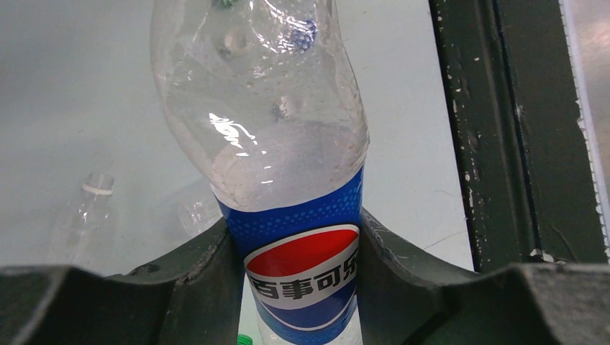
Input: Relative to where the hand is now, is the Pepsi-labelled bottle near (259, 140) left or right?
Output: left
